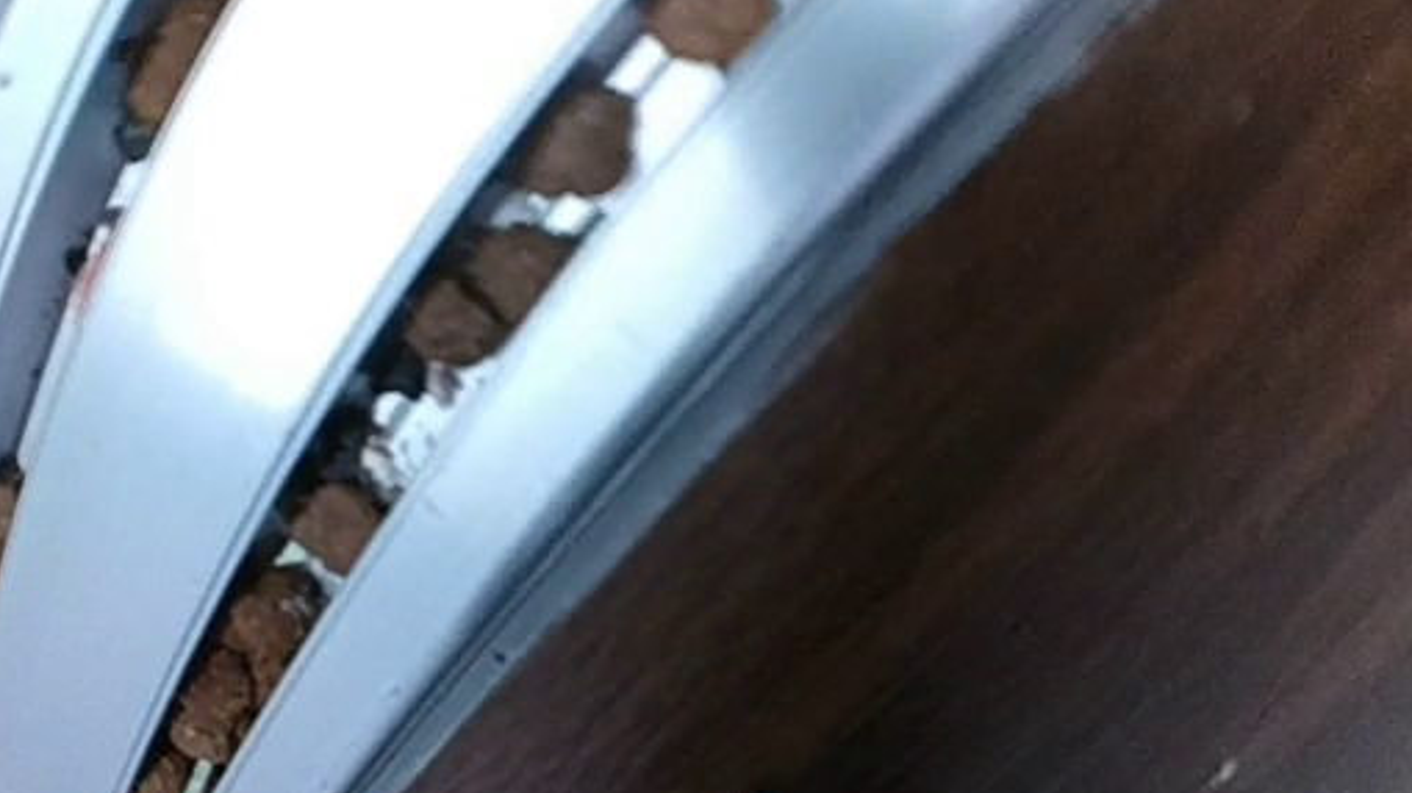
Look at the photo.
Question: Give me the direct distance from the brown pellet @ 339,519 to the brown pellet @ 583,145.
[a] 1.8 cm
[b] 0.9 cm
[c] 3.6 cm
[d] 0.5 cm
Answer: c

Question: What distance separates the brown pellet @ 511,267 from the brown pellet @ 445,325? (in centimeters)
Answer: 0.7 cm

